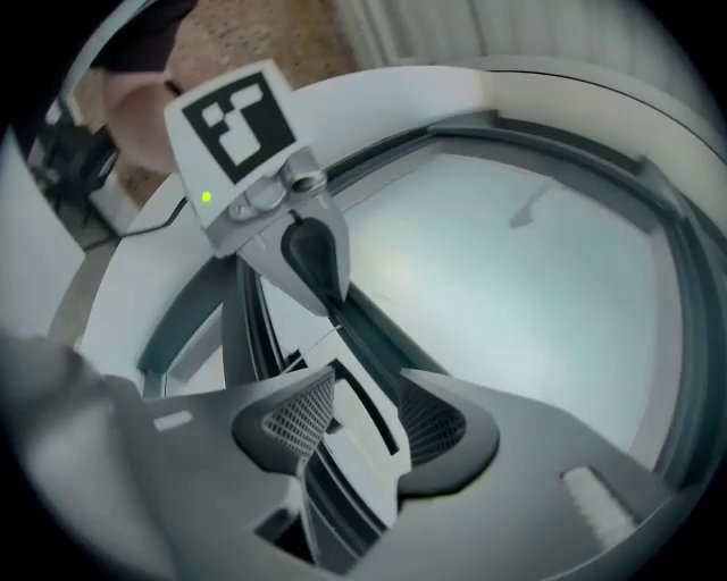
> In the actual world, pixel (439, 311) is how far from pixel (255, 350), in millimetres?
About 251 mm
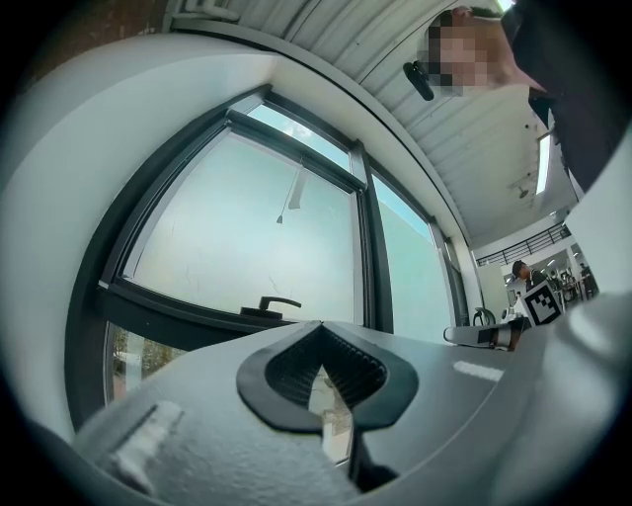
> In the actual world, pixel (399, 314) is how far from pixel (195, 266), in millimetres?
About 916 mm
